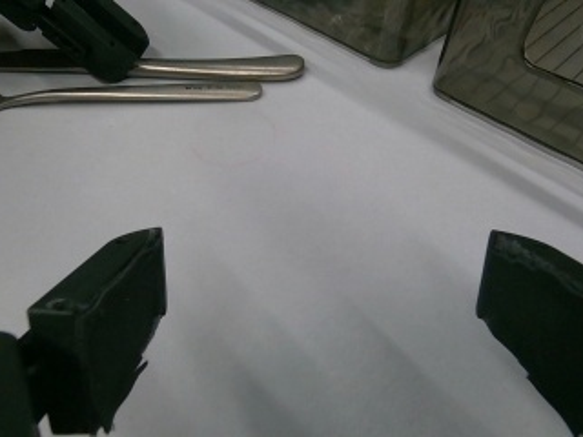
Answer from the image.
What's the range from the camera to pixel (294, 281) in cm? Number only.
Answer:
13.6
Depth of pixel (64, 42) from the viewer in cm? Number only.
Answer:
18.6
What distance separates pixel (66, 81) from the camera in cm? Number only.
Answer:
20.5
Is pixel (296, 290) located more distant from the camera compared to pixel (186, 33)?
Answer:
no
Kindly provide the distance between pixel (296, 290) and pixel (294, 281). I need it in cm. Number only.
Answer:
0.3
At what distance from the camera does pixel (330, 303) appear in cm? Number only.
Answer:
13.1
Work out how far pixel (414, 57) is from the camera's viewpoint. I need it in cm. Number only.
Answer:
21.8
